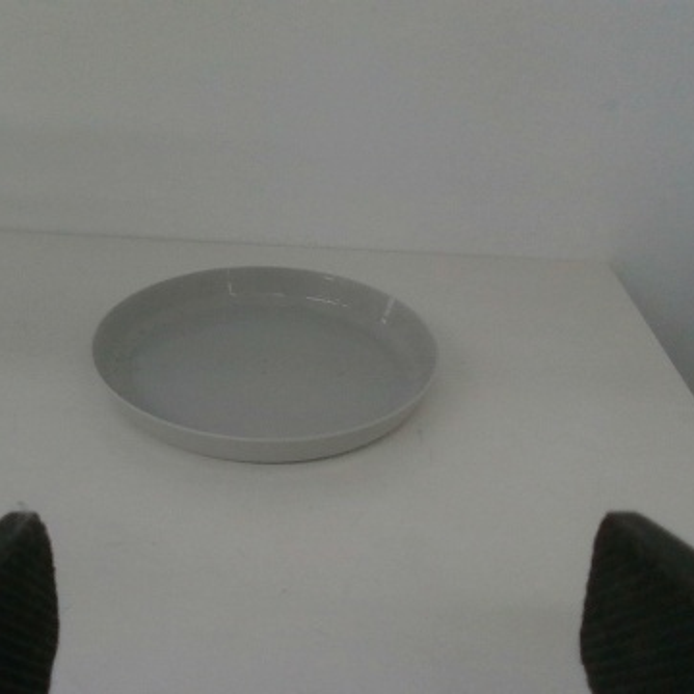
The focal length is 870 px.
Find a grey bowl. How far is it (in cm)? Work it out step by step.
Position in the image: (266, 357)
Edges: (95, 365), (436, 365)
Size in the image = 436 - 95 = 341 px
Physical size: about 17.8 cm
Distance = focal length * physical size / size in the image = 870 * 17.8 / 341 = 45.4 cm
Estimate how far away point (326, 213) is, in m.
0.615
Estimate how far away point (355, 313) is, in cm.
52.4
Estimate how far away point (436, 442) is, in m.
0.426
